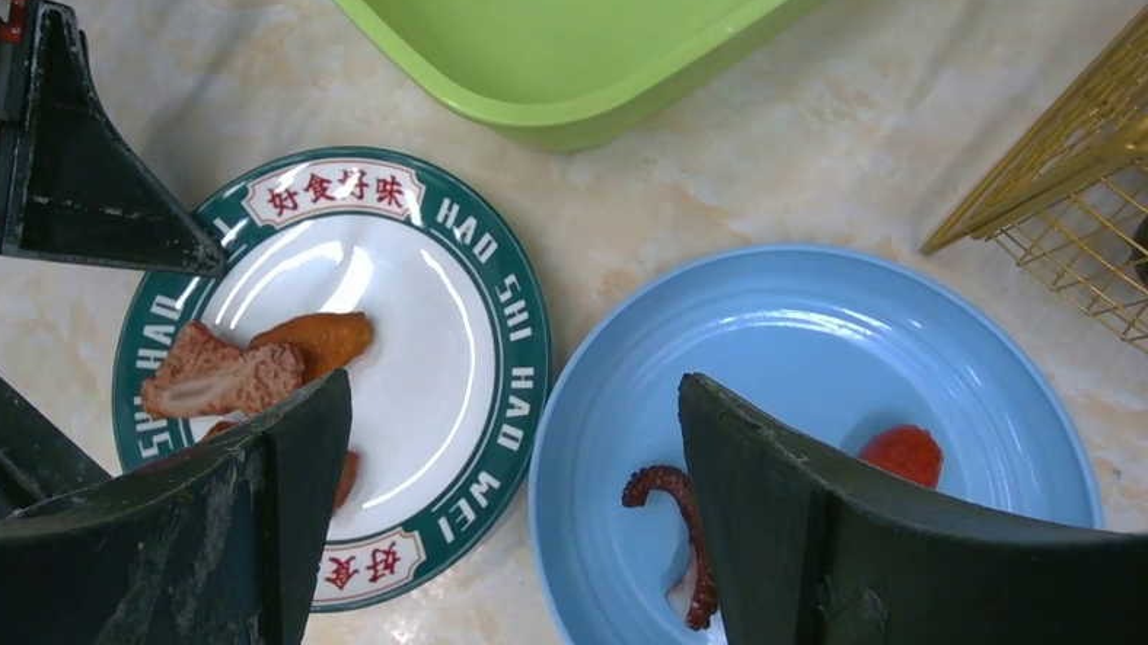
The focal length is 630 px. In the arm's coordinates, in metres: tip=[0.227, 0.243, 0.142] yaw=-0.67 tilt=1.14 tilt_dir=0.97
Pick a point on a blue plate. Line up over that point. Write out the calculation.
Blue plate: pixel (815, 369)
Where the gripper would land: (556, 420)
Error right in the image ≈ 0.105 m
Error up in the image ≈ 0.022 m
Image right, in the arm's axes = (cos(yaw), sin(yaw)) = (cos(-0.67), sin(-0.67)) = (0.784, -0.621)
Image up, in the arm's axes = (-sin(yaw), cos(yaw)) = (0.621, 0.784)
Move = error right × image right + error up × image up = 0.105 × (0.784, -0.621) + 0.022 × (0.621, 0.784) = (0.096, -0.048) m
Goal = tip + move = (0.227, 0.243) + (0.096, -0.048) = (0.323, 0.195) m
Distance to move = √(0.096² + (-0.048)²) = 0.107 m
Lined up to begin with (within 0.02 m)? 0.107 ≥ 0.02, so no
